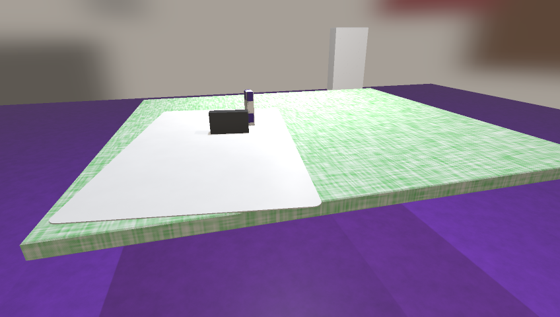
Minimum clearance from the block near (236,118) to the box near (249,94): 0.04 metres
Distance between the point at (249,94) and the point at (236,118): 0.09 metres
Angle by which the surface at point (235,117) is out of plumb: 0 degrees
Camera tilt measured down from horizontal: 22 degrees
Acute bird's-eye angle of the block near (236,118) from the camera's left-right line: 6 degrees
